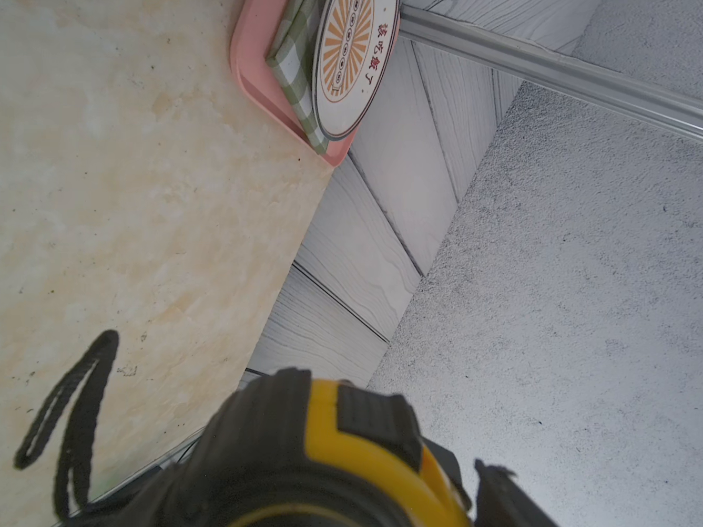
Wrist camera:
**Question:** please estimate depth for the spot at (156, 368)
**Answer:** around 39.5 cm

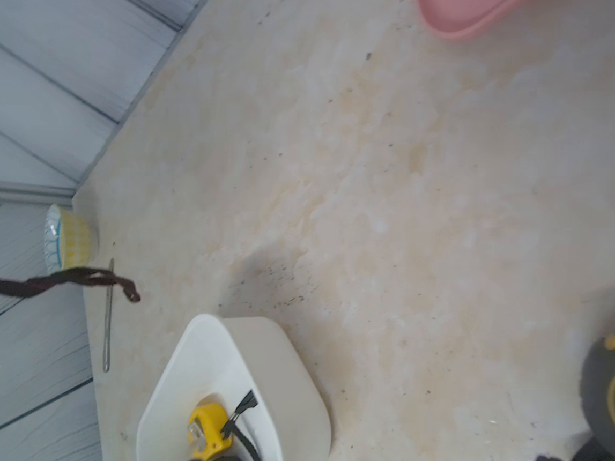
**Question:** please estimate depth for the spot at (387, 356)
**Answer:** around 25.6 cm

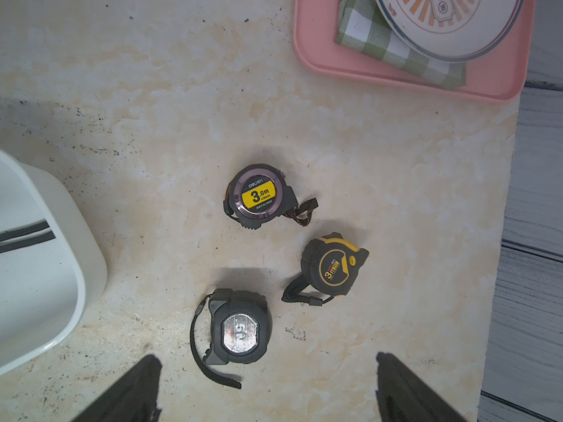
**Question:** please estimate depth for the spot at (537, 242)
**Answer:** around 33.0 cm

